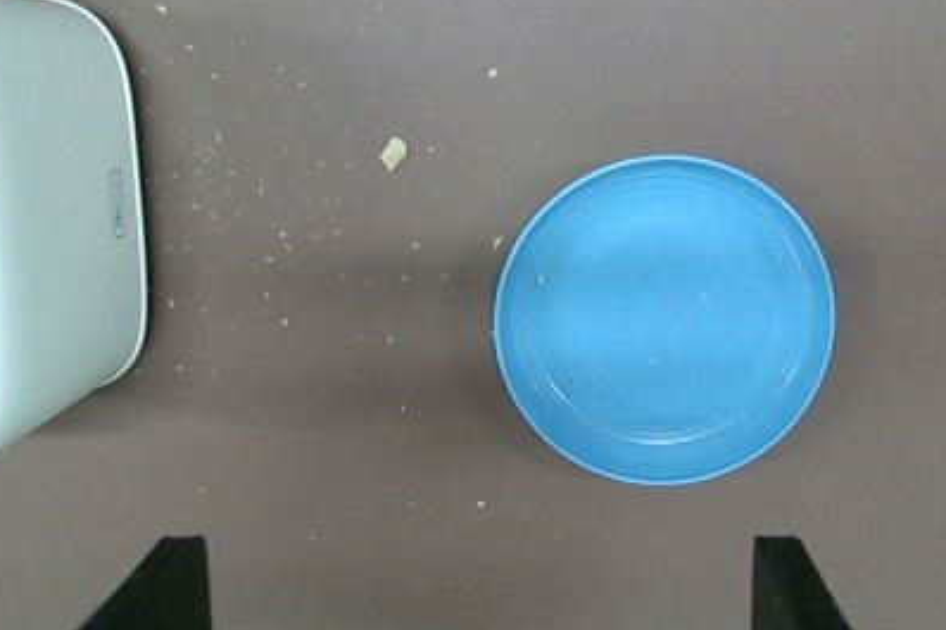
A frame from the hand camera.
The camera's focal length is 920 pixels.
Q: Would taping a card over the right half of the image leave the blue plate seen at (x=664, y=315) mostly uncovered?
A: No.
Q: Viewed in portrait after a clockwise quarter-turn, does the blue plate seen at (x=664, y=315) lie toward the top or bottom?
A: Bottom.
